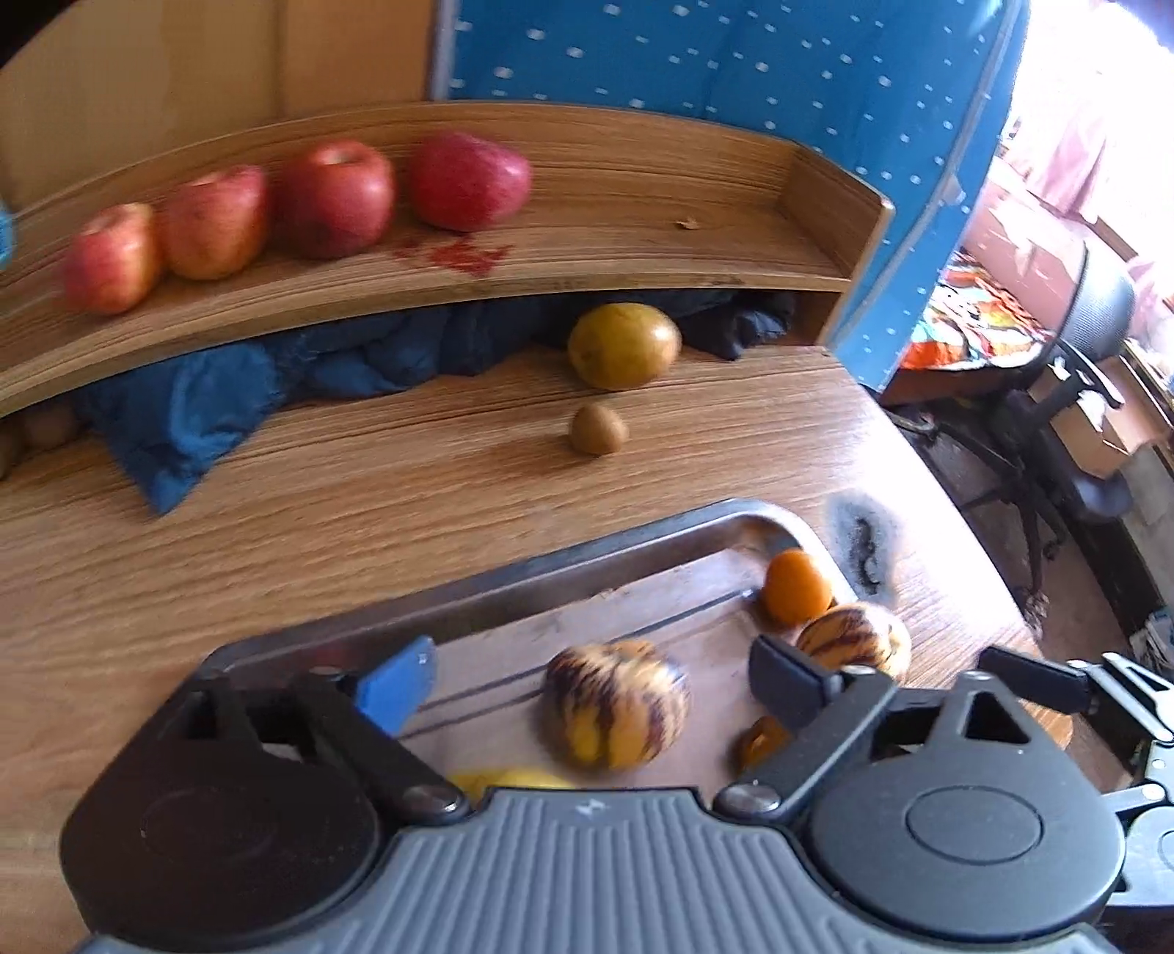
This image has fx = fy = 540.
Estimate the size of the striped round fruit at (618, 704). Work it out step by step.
Physical size: about 4.9 cm
Edge pixels: (548, 712), (689, 698)
Apparent size = sqrt((689 - 548)^2 + (712 - 698)^2) = 142 px
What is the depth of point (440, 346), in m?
0.295
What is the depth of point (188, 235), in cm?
19.2
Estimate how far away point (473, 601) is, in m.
0.217
